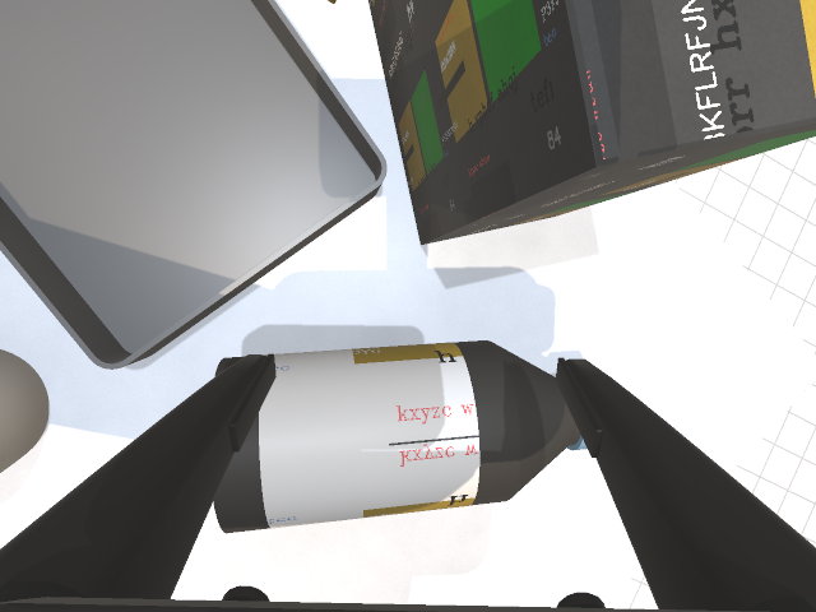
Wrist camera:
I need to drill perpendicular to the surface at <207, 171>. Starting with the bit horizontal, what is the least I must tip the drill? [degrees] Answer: 90
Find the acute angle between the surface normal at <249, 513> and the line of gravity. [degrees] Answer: 33
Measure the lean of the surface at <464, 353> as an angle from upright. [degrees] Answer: 23
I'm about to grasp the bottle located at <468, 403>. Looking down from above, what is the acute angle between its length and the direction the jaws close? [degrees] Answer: 4
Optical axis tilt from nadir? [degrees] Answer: 9
